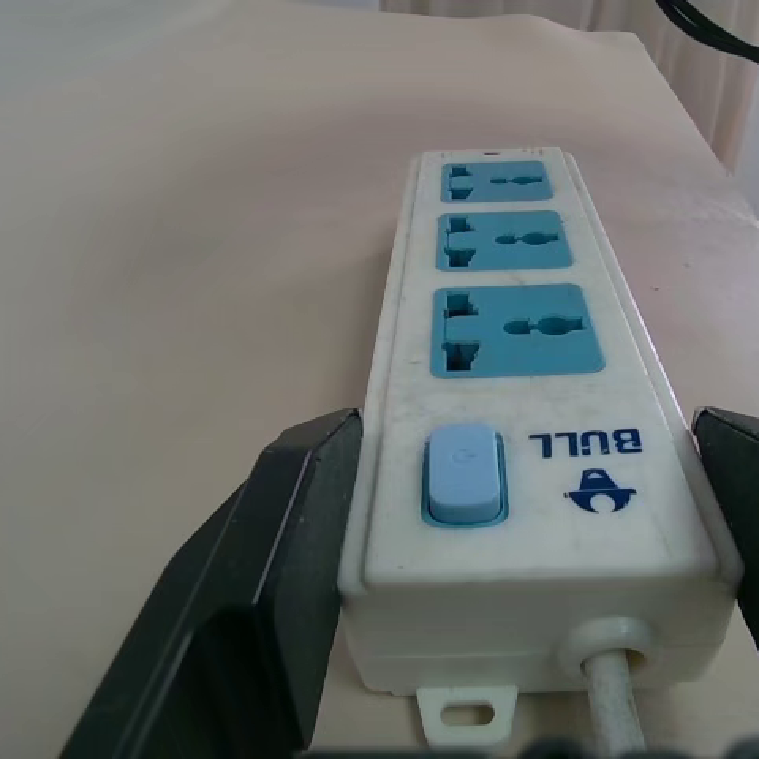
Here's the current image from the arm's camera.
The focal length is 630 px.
### If you read the photo like a line of English text, does the power strip come before or after the middle?
After.

### Is less or more of the power strip found on the photo's left half than on its right half?
Less.

